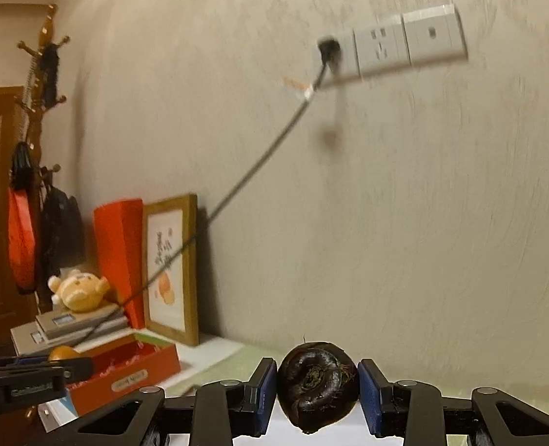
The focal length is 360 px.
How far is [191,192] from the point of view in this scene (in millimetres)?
873

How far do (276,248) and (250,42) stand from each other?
0.438m

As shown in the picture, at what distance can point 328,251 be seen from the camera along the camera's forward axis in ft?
2.051

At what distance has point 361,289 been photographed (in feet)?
1.921

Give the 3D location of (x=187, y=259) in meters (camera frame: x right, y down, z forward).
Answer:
(-0.196, 0.079, 0.806)

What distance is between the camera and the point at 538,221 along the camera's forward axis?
1.281 feet

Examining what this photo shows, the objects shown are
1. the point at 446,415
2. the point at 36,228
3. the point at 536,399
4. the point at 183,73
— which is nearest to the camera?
the point at 446,415

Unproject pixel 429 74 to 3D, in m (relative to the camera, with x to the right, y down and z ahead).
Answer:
(0.219, -0.228, 0.475)

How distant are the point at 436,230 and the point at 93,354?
0.704m

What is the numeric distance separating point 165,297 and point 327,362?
826mm

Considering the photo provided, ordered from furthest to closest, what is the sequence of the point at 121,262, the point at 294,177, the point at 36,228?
the point at 36,228 → the point at 121,262 → the point at 294,177

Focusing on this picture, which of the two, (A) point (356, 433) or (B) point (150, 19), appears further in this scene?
(B) point (150, 19)

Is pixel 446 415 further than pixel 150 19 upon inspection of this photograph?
No

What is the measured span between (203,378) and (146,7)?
112.4cm

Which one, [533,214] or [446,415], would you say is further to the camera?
[533,214]

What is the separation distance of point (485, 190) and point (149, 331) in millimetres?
885

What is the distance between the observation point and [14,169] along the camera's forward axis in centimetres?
109.8

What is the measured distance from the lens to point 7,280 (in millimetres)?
2321

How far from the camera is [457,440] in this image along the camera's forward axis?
316mm

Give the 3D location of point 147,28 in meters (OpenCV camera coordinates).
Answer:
(-0.419, -0.634, 1.006)

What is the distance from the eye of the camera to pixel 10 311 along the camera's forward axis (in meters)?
2.319

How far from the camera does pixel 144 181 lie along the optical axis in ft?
3.392

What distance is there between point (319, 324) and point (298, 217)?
19.9 centimetres
